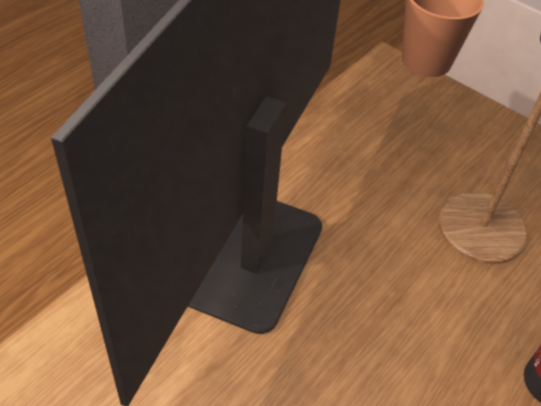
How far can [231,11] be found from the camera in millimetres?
598

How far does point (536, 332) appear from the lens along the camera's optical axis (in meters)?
0.928

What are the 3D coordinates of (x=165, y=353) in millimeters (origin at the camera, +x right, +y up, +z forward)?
(-134, -192, 878)

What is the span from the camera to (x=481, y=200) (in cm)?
106.0

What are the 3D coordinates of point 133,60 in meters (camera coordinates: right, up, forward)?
(-0.092, 0.095, 0.463)

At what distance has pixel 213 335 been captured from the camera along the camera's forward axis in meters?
0.898

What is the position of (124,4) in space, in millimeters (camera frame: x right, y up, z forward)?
(-276, 375, 1311)

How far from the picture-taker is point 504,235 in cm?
101.7

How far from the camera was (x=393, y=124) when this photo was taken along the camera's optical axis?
3.876ft

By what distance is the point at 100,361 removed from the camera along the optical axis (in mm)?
866

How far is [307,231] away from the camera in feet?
3.301

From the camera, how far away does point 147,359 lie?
0.708m
